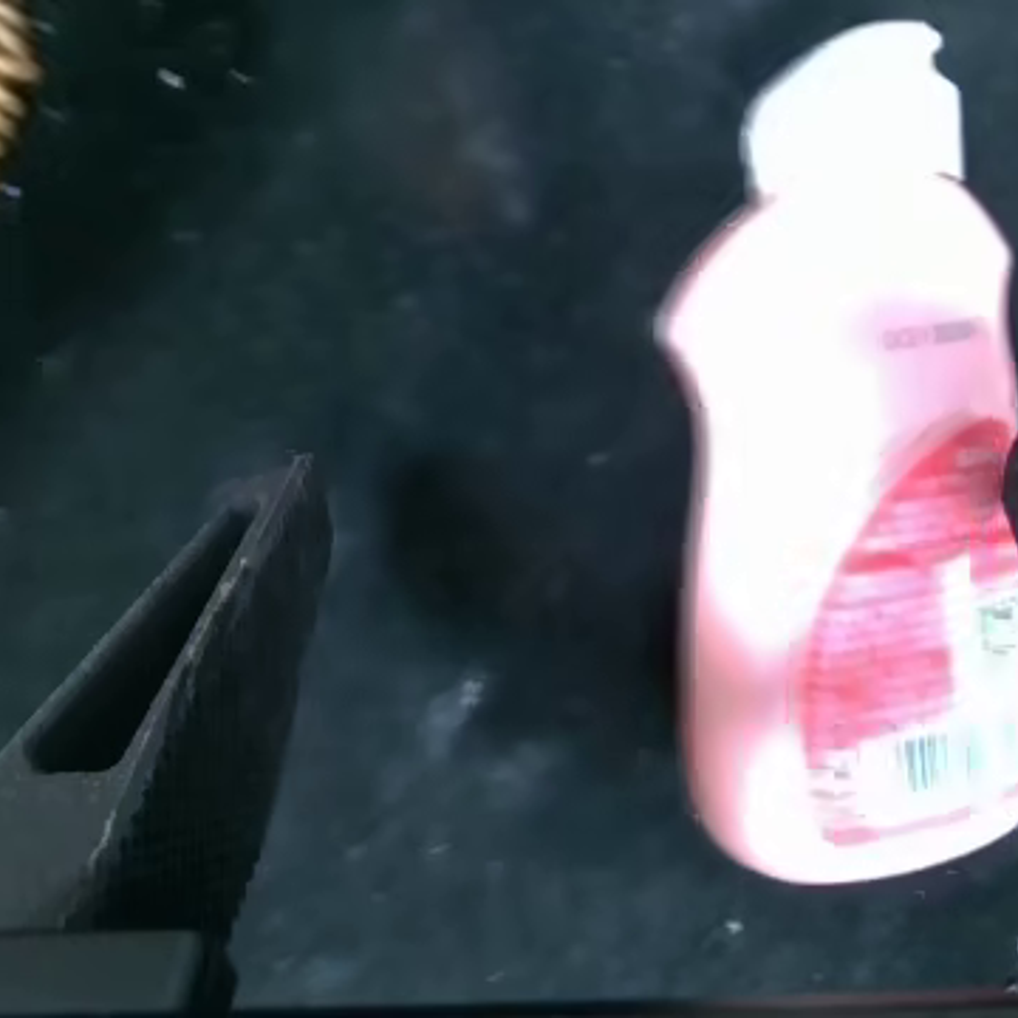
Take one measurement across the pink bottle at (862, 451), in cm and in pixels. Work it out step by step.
Actual size ≈ 4.1 cm
Endpoints: (699, 462), (1007, 443)
Apparent size = √((1007 - 699)² + (462 - 443)²) = 309 px
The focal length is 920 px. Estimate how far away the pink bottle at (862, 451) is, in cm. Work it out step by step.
Depth = focal length × actual size / apparent size = 920 × 4.1 / 309 = 12.2 cm
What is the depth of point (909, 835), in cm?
12.4
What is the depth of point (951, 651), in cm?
12.1
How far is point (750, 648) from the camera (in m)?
0.120
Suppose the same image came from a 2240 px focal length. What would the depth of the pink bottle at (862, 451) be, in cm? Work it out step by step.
Depth = focal length × actual size / apparent size = 2240 × 4.1 / 309 = 29.7 cm
